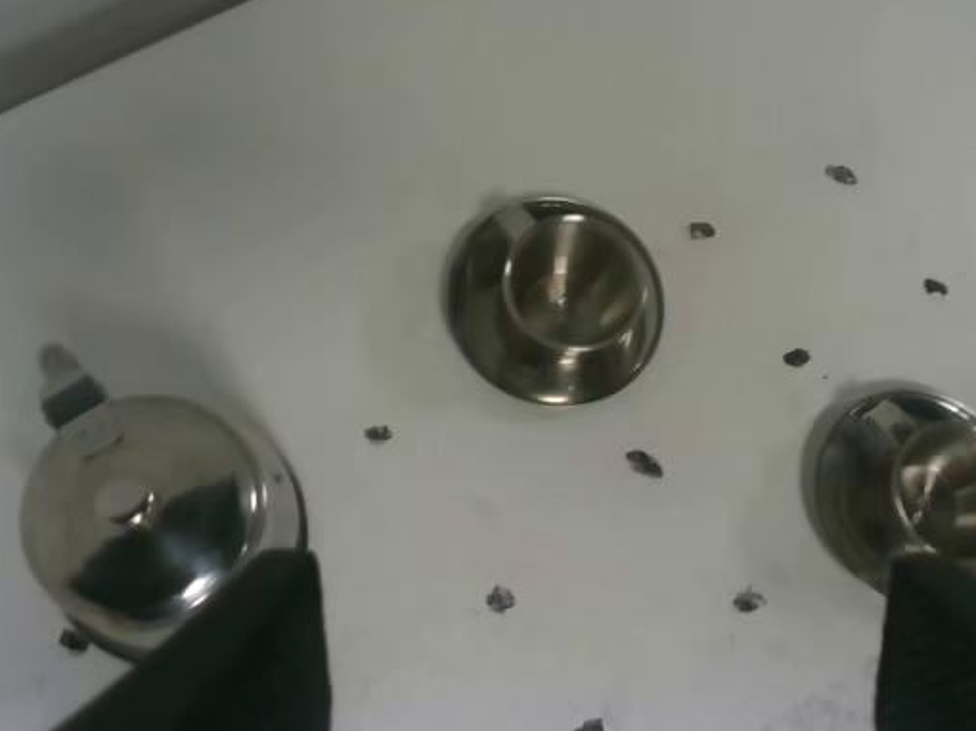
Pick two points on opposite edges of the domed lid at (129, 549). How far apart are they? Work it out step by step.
Real size ≈ 8.0 cm
Endpoints: (92, 637), (191, 404)
Size in pixels = √((191 − 92)² + (637 − 404)²) = 253 px
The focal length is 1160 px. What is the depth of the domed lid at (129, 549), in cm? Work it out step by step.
Distance from the camera = focal length × real size / size in pixels = 1160 × 8.0 / 253 = 36.7 cm
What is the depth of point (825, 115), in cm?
55.1
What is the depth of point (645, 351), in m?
0.496
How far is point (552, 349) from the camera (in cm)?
47.0
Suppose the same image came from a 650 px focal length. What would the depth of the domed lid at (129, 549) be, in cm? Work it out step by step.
Distance from the camera = focal length × real size / size in pixels = 650 × 8.0 / 253 = 20.6 cm
